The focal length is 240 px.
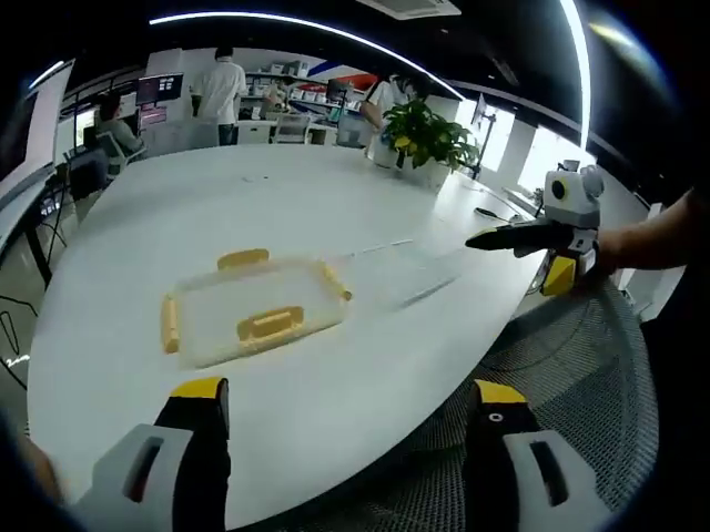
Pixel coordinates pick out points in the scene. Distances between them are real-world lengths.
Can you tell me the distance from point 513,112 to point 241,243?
6.12 metres

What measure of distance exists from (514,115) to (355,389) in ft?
20.07

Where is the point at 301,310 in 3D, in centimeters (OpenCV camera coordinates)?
(-4.5, 3.2, 20.0)

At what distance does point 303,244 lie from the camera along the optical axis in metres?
0.34

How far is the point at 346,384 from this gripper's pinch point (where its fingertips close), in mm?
75

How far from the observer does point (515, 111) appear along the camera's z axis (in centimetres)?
337.3

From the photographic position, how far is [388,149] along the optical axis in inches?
36.50

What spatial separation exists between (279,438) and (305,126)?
368.2 centimetres

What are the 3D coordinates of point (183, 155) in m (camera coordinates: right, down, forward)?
(-0.693, -0.487, 0.687)

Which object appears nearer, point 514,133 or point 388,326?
point 388,326

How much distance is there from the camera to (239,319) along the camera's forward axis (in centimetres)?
20.9

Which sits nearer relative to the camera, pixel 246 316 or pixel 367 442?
pixel 367 442

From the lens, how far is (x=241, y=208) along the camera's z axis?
38.7 centimetres

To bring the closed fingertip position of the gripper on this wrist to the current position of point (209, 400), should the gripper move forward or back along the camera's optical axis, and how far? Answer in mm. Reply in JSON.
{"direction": "back", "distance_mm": 52}

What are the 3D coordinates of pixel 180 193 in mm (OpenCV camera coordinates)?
(-389, -183, 404)

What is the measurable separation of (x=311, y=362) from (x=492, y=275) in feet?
1.25

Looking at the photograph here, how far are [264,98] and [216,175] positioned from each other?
479.1 cm

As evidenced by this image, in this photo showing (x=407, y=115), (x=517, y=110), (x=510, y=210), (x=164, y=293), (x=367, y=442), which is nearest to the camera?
(x=367, y=442)

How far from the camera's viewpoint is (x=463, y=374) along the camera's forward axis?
214 mm

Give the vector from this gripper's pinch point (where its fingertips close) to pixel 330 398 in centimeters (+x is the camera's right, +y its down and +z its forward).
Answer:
(-1.6, 5.0, 4.7)

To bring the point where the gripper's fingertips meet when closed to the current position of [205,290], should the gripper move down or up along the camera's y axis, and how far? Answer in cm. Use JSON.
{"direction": "up", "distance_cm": 3.2}

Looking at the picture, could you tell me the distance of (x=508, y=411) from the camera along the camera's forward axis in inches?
2.45

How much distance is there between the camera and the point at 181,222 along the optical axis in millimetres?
316

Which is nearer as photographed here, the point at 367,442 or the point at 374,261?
the point at 367,442

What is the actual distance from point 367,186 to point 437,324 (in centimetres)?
49.5

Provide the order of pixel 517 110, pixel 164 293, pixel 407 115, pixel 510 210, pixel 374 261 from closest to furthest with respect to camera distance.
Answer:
1. pixel 164 293
2. pixel 374 261
3. pixel 407 115
4. pixel 510 210
5. pixel 517 110

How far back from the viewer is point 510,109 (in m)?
3.43
